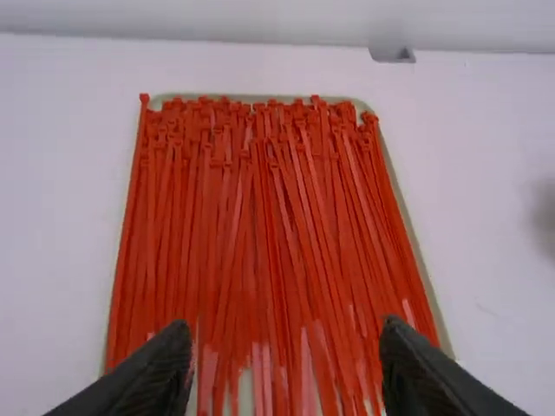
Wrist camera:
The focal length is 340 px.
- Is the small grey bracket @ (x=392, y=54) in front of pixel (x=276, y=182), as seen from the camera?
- No
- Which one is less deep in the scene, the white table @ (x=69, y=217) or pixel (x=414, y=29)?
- The white table @ (x=69, y=217)
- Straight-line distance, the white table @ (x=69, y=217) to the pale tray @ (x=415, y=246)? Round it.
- 31 centimeters
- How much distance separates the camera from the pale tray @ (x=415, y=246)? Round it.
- 31 centimeters
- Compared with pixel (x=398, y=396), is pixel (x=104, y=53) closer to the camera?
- No
